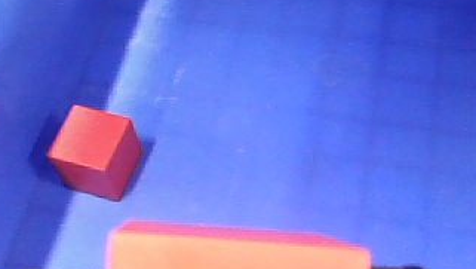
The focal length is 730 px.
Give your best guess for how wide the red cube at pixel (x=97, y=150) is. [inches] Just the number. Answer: 1.9
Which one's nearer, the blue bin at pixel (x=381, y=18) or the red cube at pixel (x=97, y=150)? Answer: red cube
